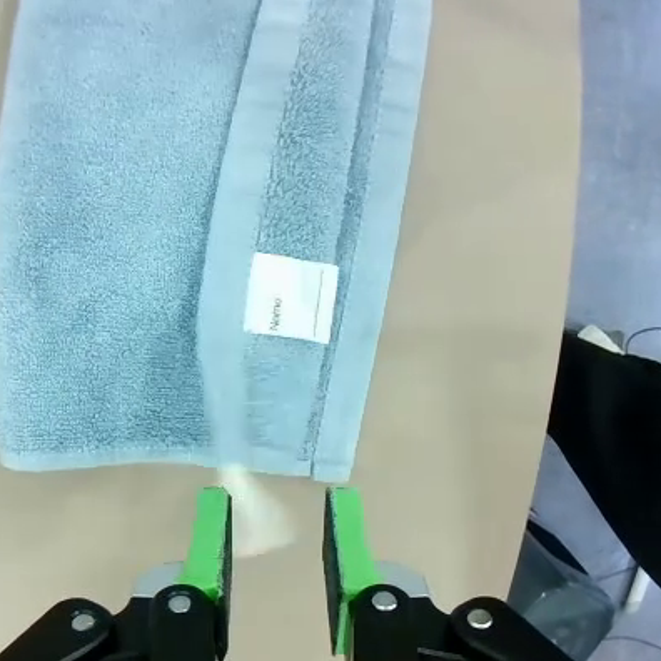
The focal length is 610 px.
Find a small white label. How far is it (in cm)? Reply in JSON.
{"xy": [292, 292], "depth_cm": 23.0}
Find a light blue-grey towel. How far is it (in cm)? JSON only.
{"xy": [207, 114], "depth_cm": 21.5}
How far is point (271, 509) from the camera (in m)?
0.265
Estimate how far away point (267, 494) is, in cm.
26.3
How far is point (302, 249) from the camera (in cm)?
22.6
